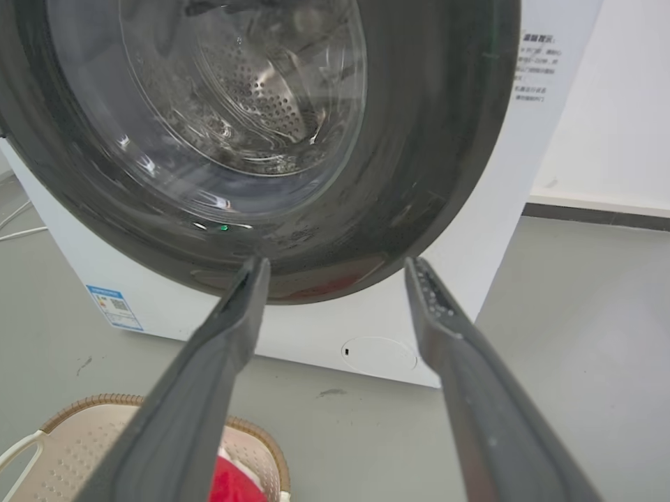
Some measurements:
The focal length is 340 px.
Q: How far does the camera sit from point (155, 314)? Tell me briefly.
A: Roughly 591 millimeters.
Q: I want to know how far point (496, 307) is from the camera. Answer in a sentence.
A: The depth is 742 millimeters.
Q: Camera distance of point (64, 238)? Tell me briefly.
A: Roughly 503 millimeters.
Q: the depth at point (13, 204)? Answer in a sentence.
A: I'd say 1070 millimeters.
Q: Which one's further back, point (631, 60) or point (310, 260)? Answer in a sentence.
A: Point (631, 60) is more distant.
Q: i need the depth for point (555, 35)
Answer in a sentence.
A: It's about 237 millimeters away.
Q: Between point (64, 238) and point (496, 307), what's the distance? Tell me briefly.
A: Approximately 803 millimeters.
